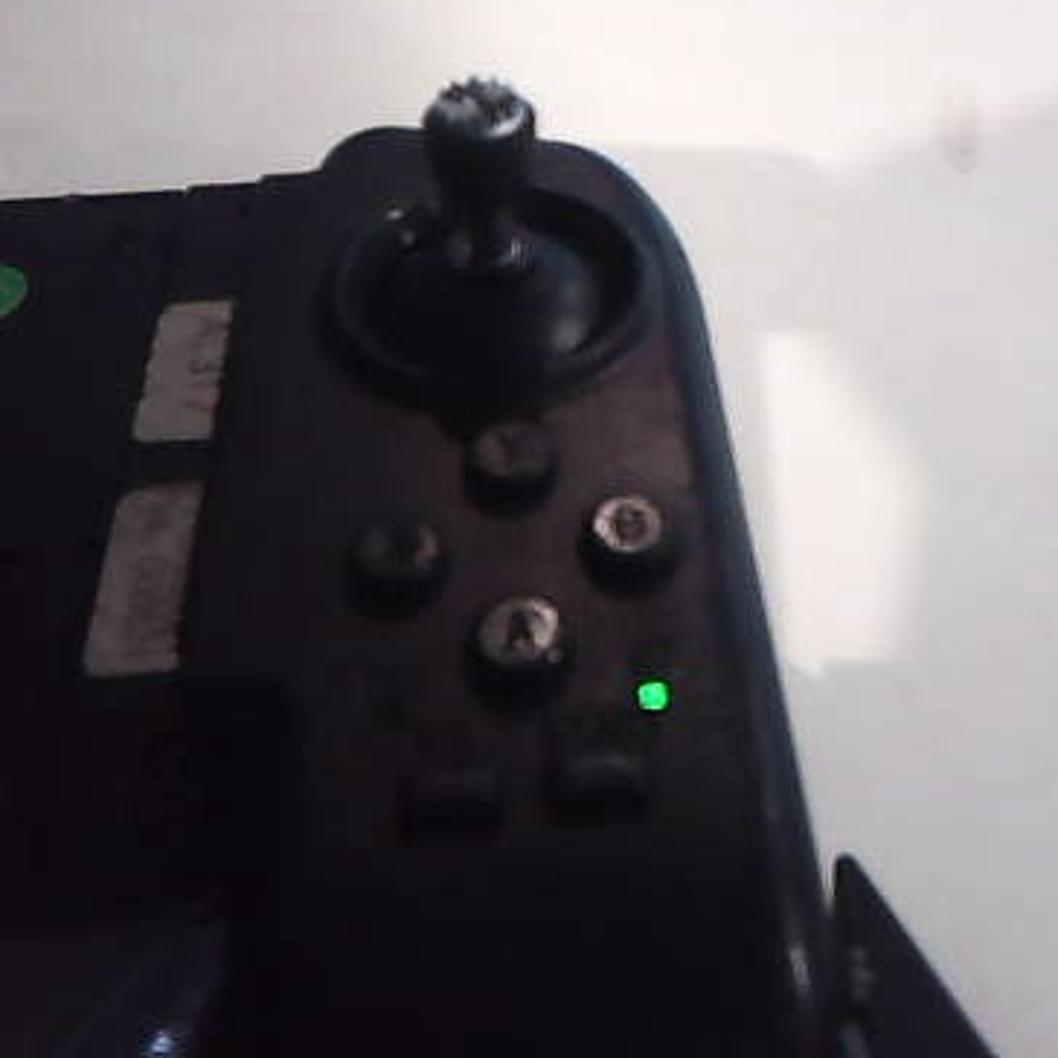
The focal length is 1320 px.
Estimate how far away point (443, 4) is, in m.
0.216
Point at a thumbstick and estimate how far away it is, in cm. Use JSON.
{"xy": [481, 126], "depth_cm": 10.6}
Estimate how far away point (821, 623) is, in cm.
15.2
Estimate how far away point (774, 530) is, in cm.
16.0
